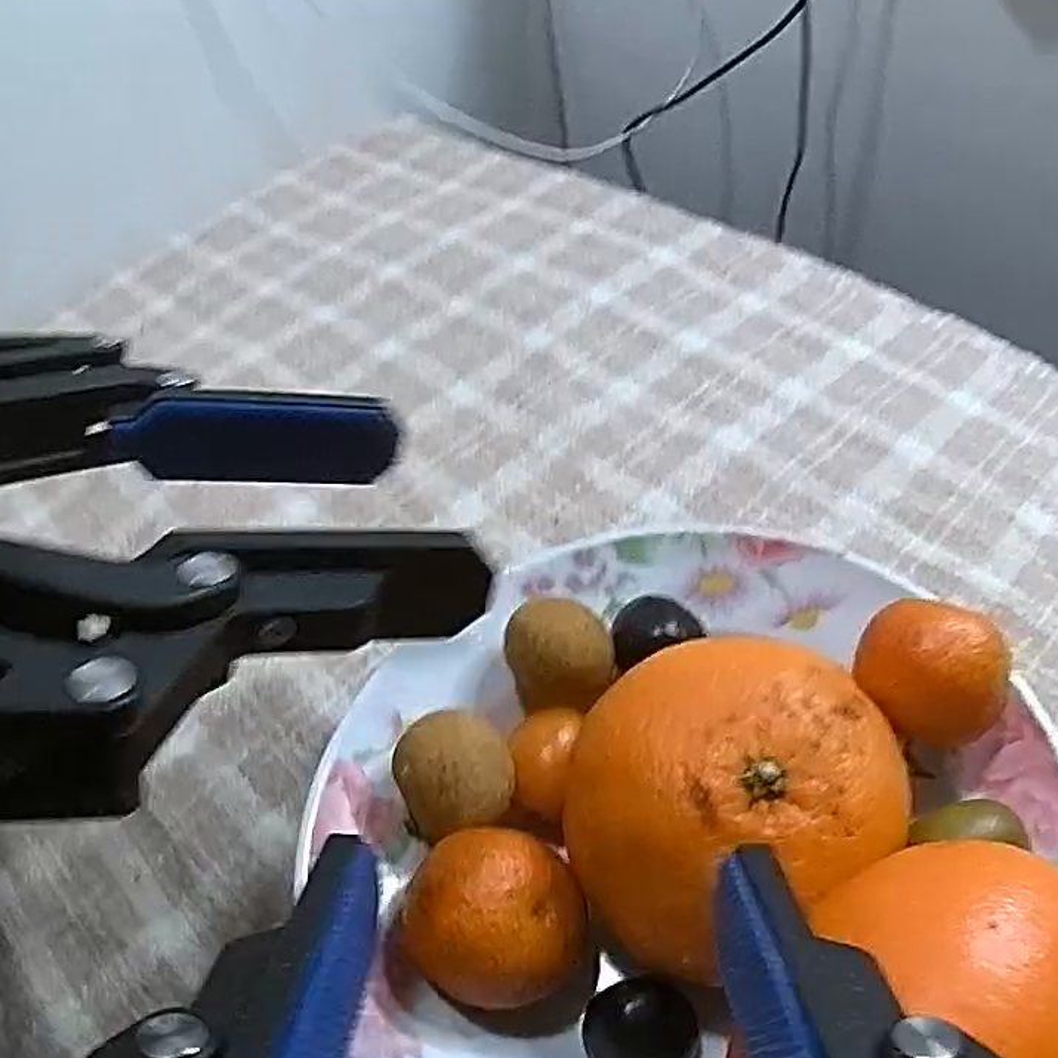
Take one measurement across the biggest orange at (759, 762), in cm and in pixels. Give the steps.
Real size ≈ 6.8 cm
Endpoints: (583, 887), (860, 691)
Apparent size = √((860 − 583)² + (887 − 691)²) = 339 px
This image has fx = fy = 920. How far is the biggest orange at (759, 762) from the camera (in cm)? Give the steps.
Depth = focal length × real size ÷ apparent size = 920 × 6.8 ÷ 339 = 18.5 cm
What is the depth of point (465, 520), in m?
0.300
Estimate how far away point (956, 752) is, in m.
0.192
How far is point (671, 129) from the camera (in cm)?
55.8
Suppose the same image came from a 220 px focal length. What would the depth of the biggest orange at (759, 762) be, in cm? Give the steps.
Depth = focal length × real size ÷ apparent size = 220 × 6.8 ÷ 339 = 4.4 cm
